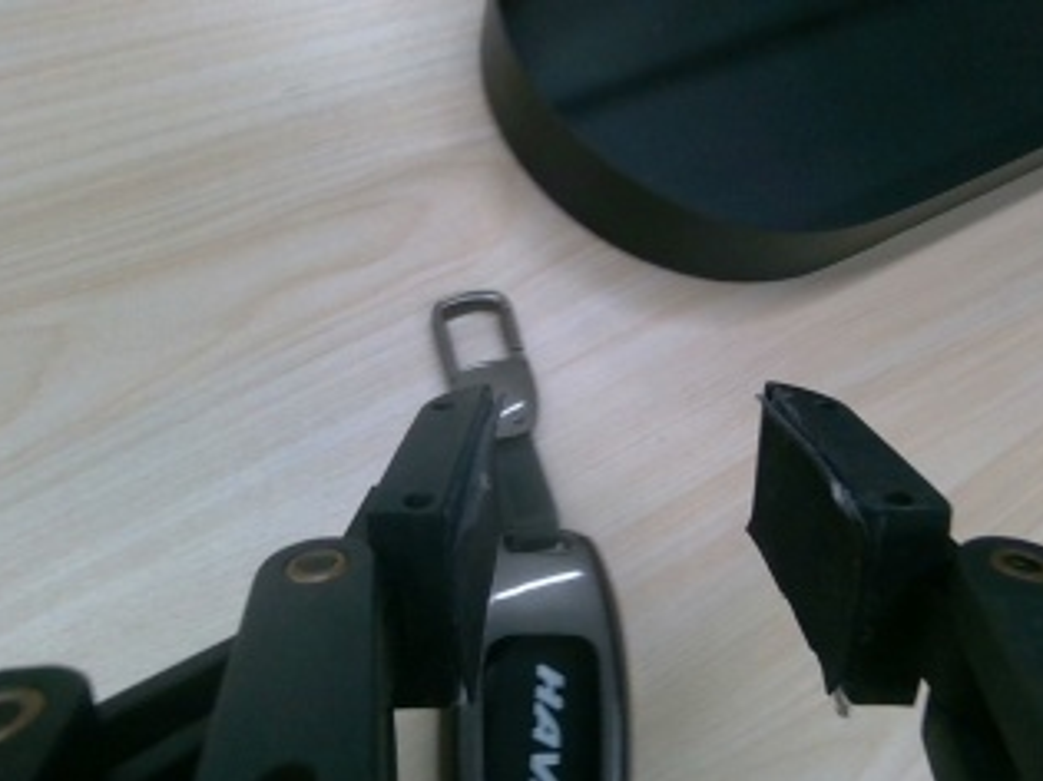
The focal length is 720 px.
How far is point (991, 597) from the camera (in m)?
0.064
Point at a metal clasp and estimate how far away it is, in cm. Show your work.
Position in the image: (504, 372)
Edge pixels: (449, 376), (522, 355)
Size in the image = √((522 - 449)² + (376 - 355)²) = 76 px
Real size ≈ 2.0 cm
Distance = focal length × real size / size in the image = 720 × 2.0 / 76 = 18.9 cm
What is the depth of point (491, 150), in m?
0.212
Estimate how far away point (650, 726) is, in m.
0.168
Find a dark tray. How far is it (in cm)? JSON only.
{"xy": [746, 134], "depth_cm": 23.4}
